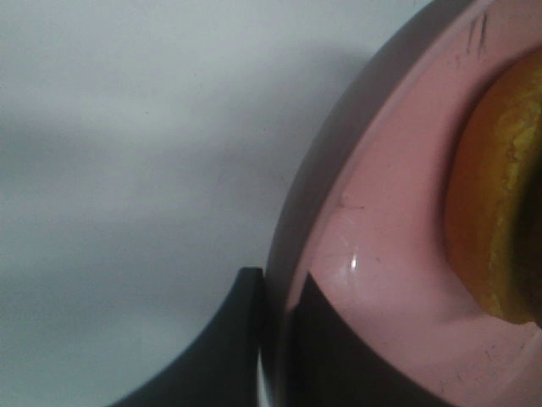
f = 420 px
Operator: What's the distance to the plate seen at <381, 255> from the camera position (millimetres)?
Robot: Around 136 mm
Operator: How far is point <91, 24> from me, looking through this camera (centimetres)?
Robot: Around 19.1 cm
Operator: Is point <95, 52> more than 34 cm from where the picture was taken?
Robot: No
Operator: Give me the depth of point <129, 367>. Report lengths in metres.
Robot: Around 0.236 m
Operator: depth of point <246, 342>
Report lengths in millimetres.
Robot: Around 79 mm
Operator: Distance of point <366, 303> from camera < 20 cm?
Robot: Yes
